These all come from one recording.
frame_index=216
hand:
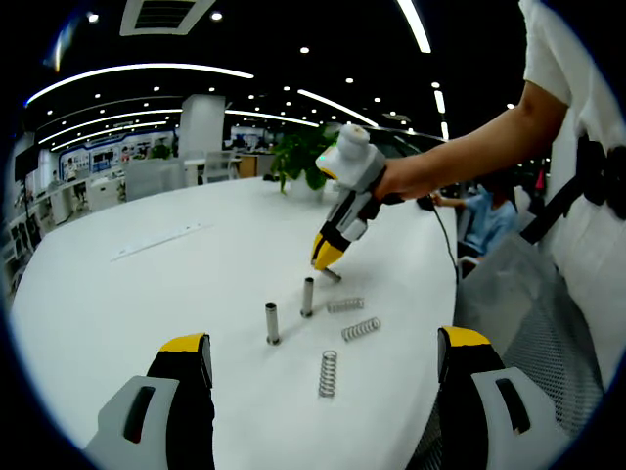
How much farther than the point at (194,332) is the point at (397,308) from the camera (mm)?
Roughly 87 mm

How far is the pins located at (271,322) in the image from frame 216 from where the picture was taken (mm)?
Roughly 201 mm

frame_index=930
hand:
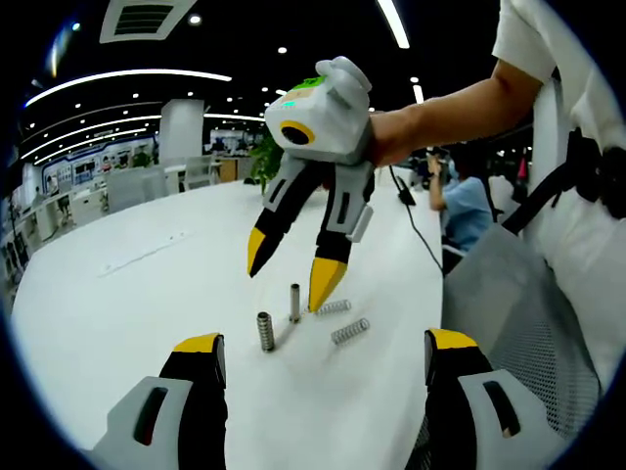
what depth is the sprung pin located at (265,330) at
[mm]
Roughly 197 mm

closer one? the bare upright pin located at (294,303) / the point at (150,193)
The bare upright pin located at (294,303)

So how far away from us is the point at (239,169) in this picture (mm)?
Roughly 4235 mm

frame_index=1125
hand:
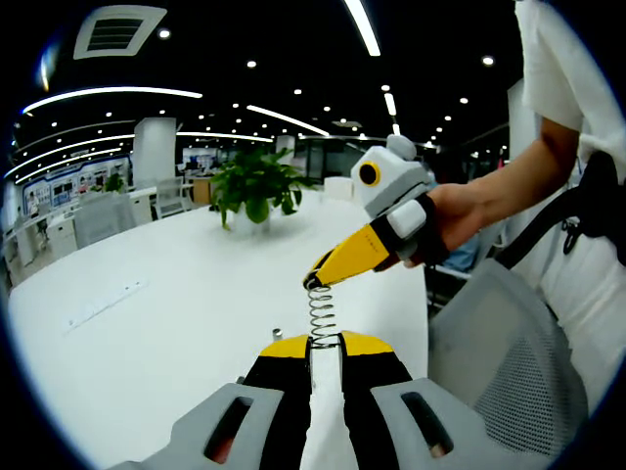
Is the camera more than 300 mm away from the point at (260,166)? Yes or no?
Yes

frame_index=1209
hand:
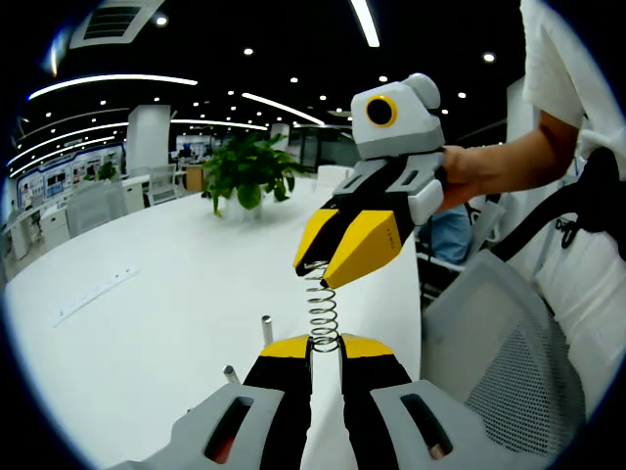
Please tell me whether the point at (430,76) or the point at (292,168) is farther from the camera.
The point at (430,76)

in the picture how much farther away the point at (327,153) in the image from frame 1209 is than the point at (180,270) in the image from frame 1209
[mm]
Roughly 4979 mm

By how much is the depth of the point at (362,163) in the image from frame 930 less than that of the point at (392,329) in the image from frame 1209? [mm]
133 mm

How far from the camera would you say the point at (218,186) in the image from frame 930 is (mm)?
Roughly 1053 mm

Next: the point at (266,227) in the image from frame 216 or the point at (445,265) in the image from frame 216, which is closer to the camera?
The point at (445,265) in the image from frame 216

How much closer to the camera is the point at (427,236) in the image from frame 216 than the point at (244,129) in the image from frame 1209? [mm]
4738 mm

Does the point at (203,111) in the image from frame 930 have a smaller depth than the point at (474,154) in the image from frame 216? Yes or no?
No

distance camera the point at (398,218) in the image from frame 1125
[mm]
Roughly 145 mm

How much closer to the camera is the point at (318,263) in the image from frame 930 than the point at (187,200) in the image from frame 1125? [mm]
2509 mm

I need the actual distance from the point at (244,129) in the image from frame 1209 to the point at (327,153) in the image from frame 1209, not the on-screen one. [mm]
Roughly 2665 mm

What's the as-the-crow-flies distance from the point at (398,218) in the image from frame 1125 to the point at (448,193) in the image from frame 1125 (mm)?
Roughly 99 mm

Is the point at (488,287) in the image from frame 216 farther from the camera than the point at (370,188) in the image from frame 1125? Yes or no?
Yes

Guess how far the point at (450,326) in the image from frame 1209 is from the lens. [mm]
Roughly 250 mm

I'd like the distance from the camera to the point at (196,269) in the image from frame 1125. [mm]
Roughly 454 mm

